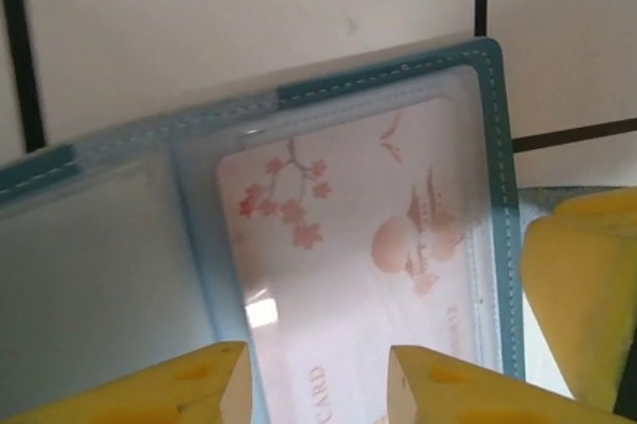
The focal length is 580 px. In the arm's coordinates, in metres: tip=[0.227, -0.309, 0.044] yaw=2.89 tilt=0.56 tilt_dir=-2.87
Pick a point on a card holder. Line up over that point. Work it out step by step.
Card holder: pixel (15, 288)
Spot straight below the gripper: (246, 299)
Gap right in the picture ≈ -0.043 m
Gap up in the picture ≈ 0.010 m
Picture right, in the arm's axes = (cos(yaw), sin(yaw)) = (cos(2.89), sin(2.89)) = (-0.969, 0.249)
Picture up, in the arm's axes = (-sin(yaw), cos(yaw)) = (-0.249, -0.969)
Move = gap right · picture right + gap up · picture up = -0.043 · (-0.969, 0.249) + 0.010 · (-0.249, -0.969) = (0.039, -0.020) m
New position = tip + move = (0.227, -0.309) + (0.039, -0.020) = (0.266, -0.329) m
Distance to move = √(0.039² + (-0.020)²) = 0.044 m
Lined up to begin with (within 0.02 m)? 0.044 ≥ 0.02, so no
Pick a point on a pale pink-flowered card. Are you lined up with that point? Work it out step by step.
Pale pink-flowered card: pixel (348, 214)
Spot straight below the gripper: (246, 299)
Gap right in the picture ≈ 0.024 m
Gap up in the picture ≈ 0.015 m
Picture right, in the arm's axes = (cos(yaw), sin(yaw)) = (cos(2.89), sin(2.89)) = (-0.969, 0.249)
Picture up, in the arm's axes = (-sin(yaw), cos(yaw)) = (-0.249, -0.969)
Move = gap right · picture right + gap up · picture up = 0.024 · (-0.969, 0.249) + 0.015 · (-0.249, -0.969) = (-0.027, -0.009) m
New position = tip + move = (0.227, -0.309) + (-0.027, -0.009) = (0.200, -0.318) m
Distance to move = √((-0.027)² + (-0.009)²) = 0.028 m
Lined up (within 0.02 m)? 0.028 ≥ 0.02, so no
